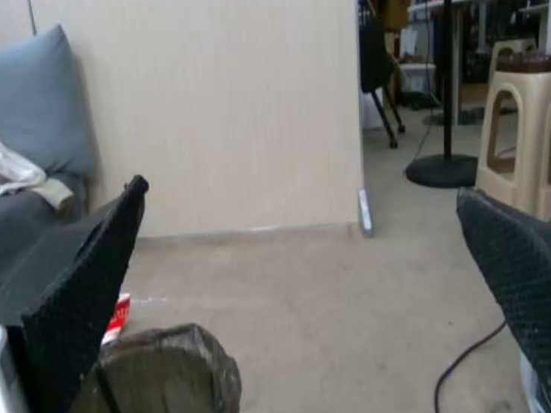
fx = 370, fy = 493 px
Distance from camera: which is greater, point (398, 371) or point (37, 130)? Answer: point (37, 130)
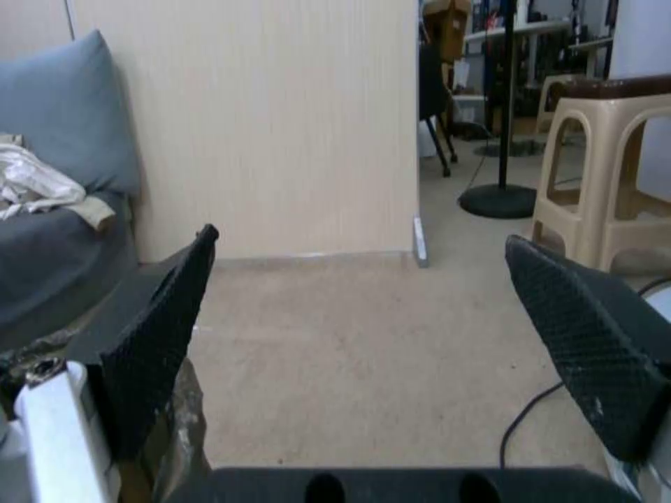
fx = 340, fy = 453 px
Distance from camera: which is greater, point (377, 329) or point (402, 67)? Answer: point (402, 67)
